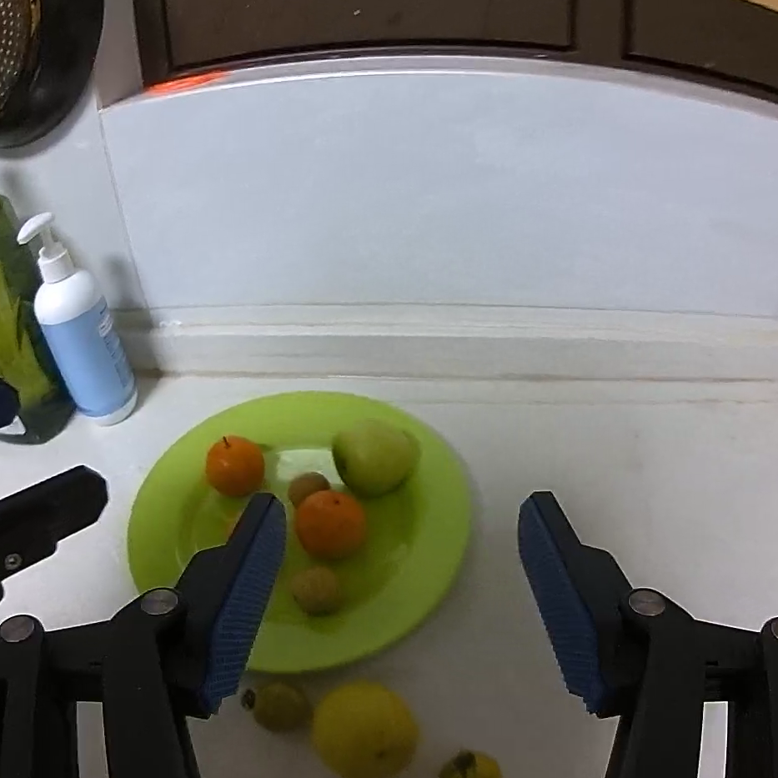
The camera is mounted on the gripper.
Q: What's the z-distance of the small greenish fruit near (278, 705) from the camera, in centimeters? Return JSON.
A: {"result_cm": 20.4}
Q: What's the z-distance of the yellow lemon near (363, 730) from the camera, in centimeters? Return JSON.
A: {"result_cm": 17.8}
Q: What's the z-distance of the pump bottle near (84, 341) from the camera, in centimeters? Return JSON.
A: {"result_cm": 34.5}
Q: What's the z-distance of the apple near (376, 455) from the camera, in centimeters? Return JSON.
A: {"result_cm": 31.2}
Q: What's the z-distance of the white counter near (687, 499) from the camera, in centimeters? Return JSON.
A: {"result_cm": 31.9}
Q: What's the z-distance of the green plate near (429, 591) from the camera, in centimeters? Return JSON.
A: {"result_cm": 26.1}
